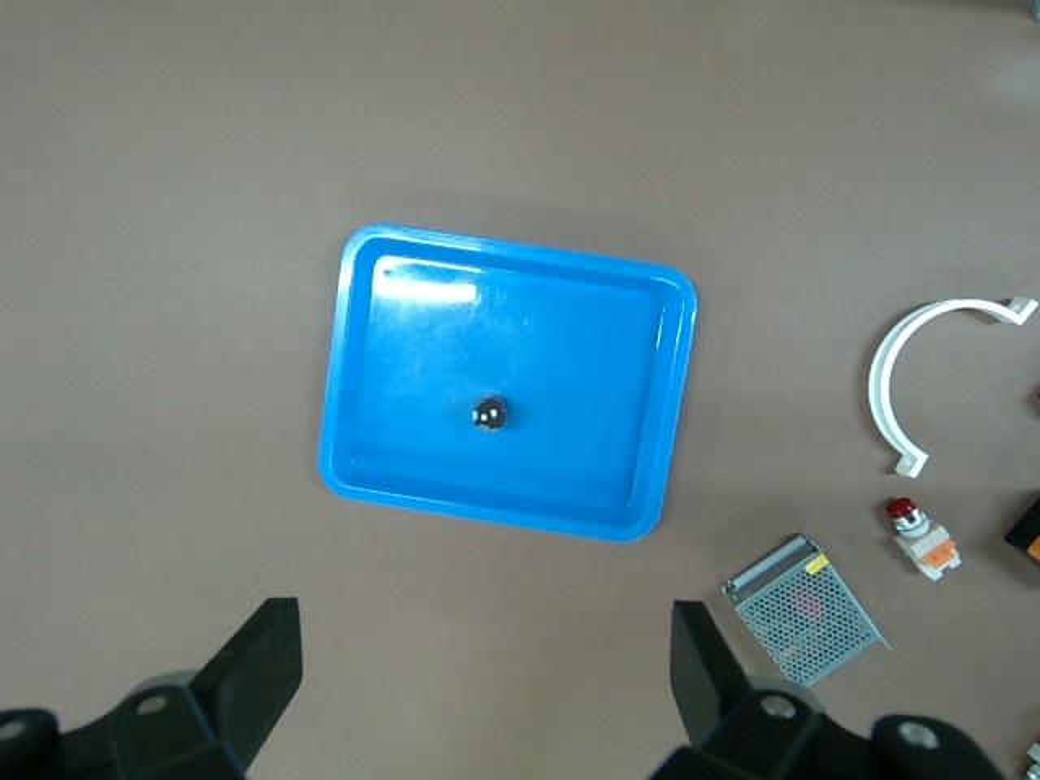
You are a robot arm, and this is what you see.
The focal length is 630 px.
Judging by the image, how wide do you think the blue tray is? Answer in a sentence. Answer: The real width of the blue tray is roughly 13.1 inches.
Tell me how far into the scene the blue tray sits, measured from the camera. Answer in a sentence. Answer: The z-distance from the camera to the blue tray is 24.2 inches.
